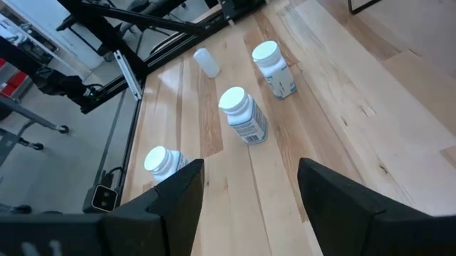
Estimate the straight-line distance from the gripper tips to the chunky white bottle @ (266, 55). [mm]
260
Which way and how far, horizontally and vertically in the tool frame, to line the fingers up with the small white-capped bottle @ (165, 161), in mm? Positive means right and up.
[-101, -98]
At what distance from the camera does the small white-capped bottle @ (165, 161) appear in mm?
324
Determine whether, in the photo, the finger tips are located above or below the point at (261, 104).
below
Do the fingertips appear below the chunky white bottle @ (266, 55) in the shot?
yes
